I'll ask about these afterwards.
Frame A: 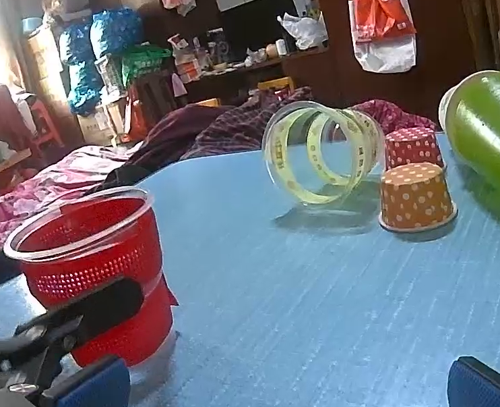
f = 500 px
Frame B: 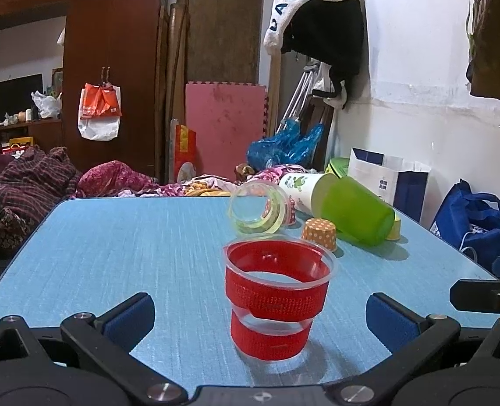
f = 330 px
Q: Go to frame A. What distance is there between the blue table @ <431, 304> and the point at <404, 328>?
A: ~0.7 in.
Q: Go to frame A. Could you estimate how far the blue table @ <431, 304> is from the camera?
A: ~7.2 in.
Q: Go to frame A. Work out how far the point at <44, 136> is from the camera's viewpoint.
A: ~116.1 in.
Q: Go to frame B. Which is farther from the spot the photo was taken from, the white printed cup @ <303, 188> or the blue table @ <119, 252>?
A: The white printed cup.
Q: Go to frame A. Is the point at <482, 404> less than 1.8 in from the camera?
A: No.
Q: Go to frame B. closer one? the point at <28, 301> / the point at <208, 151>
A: The point at <28, 301>.
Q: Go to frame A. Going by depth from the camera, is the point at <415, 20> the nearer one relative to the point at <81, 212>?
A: No.
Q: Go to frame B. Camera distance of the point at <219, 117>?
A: ~102.4 in.
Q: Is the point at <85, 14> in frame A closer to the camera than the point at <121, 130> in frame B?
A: No.
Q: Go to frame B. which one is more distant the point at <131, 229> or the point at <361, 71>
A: The point at <361, 71>.
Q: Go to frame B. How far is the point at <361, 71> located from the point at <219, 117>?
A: ~57.2 in.
